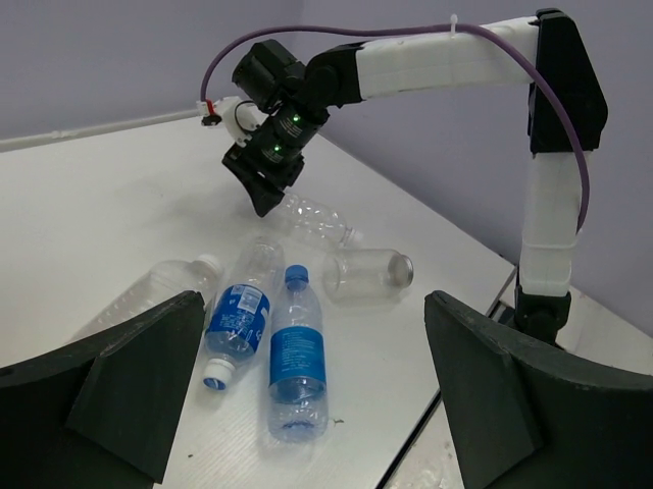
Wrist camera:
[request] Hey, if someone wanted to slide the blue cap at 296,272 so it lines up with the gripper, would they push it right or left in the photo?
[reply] right
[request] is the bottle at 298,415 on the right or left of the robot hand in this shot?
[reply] left
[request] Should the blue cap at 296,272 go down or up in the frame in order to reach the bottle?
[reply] down
